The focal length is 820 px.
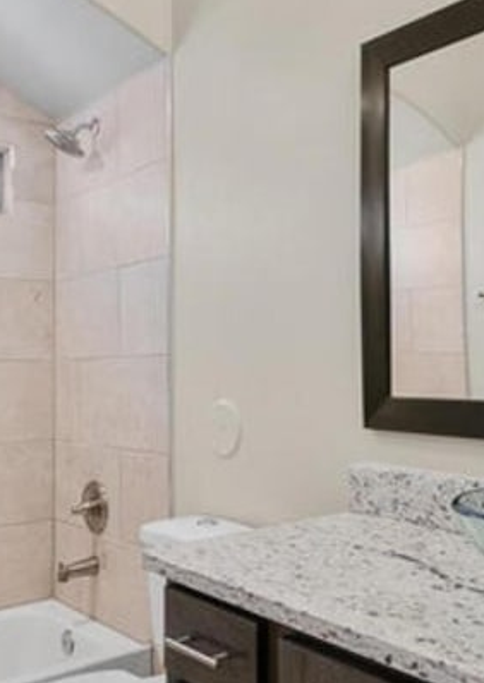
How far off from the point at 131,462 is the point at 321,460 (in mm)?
927

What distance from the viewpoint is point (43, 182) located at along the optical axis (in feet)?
10.2

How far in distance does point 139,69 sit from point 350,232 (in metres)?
1.14

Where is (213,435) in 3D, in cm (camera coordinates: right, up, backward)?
(-8, -25, -232)

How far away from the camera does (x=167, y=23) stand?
2.47 meters

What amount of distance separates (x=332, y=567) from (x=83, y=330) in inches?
71.1

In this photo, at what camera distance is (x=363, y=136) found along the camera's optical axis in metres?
1.81

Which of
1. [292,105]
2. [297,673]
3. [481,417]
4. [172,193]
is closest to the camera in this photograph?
[297,673]

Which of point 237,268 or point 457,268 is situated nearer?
point 457,268

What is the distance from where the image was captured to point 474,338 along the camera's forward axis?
1587 mm

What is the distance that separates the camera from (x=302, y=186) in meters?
2.00

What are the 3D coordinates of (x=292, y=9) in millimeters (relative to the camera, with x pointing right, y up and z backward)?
(129, 843, -2013)

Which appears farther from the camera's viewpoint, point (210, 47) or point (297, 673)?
point (210, 47)

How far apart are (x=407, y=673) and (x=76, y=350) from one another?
86.0 inches

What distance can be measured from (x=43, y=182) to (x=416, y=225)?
6.07 ft

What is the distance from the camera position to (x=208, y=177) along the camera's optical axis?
233 cm

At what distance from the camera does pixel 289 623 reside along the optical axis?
46.8 inches

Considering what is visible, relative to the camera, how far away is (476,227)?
158cm

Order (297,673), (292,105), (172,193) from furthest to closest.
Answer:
(172,193), (292,105), (297,673)

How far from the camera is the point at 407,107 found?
5.63 ft

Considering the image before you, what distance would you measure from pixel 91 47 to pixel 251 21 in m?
0.67

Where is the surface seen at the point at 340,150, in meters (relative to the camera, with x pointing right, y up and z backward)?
(0.23, 0.45, -1.88)

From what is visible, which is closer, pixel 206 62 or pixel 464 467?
pixel 464 467
